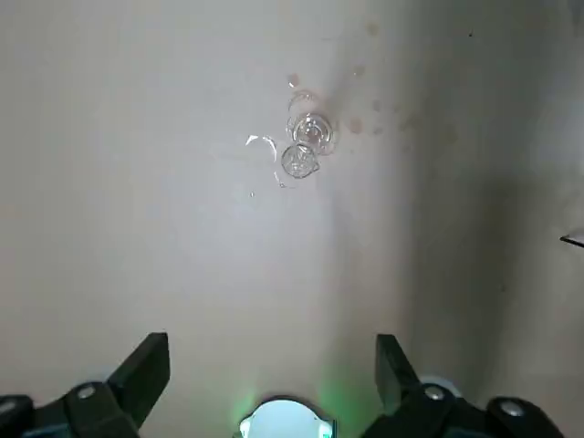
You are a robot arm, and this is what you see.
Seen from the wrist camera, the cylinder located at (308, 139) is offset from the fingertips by 24 millimeters right.
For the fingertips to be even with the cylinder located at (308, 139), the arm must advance 398 millimeters.
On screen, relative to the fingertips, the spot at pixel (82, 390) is lower.
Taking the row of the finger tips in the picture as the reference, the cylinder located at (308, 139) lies above it.
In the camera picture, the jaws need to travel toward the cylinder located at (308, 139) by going up.
